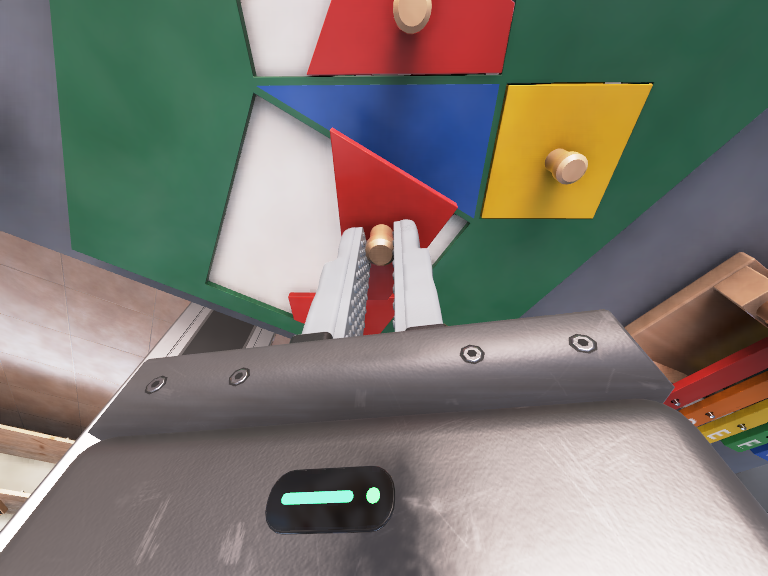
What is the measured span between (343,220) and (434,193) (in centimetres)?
4.7

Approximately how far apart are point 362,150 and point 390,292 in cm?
8.1

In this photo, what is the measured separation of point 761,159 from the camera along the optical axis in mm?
179

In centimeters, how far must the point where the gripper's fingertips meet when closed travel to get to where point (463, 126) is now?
7.5

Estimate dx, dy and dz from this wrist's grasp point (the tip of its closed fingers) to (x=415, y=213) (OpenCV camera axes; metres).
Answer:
(0.017, -0.013, -0.004)

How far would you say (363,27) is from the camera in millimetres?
132

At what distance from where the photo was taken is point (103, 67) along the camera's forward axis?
144mm

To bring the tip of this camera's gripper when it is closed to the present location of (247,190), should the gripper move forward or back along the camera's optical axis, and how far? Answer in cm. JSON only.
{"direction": "forward", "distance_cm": 3.4}

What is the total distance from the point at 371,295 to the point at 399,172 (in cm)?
7.4

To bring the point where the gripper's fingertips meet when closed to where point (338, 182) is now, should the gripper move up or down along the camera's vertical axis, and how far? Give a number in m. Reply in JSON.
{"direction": "up", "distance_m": 0.026}

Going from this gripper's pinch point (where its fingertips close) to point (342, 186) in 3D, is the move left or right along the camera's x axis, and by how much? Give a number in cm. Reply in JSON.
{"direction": "left", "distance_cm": 1.8}

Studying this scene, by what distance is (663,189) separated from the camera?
0.571ft

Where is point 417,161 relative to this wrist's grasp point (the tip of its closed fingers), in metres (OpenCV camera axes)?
(0.020, -0.048, 0.016)

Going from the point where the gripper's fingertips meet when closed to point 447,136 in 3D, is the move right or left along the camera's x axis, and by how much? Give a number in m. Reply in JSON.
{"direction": "right", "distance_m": 0.035}

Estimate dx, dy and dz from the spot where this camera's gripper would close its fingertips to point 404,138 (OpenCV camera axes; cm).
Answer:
(1.2, -5.7, 0.9)

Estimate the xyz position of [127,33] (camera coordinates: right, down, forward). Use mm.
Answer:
(-118, -117, 136)

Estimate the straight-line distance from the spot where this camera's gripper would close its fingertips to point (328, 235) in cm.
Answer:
6.4

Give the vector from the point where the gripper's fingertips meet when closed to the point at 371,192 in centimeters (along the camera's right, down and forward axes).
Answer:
(-0.5, -2.2, -1.0)

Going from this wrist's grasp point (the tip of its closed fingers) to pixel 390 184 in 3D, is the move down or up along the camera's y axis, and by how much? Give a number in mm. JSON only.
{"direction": "up", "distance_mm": 25}

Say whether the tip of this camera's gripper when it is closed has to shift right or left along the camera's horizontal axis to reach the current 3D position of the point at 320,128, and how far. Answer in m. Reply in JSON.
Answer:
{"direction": "left", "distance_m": 0.033}
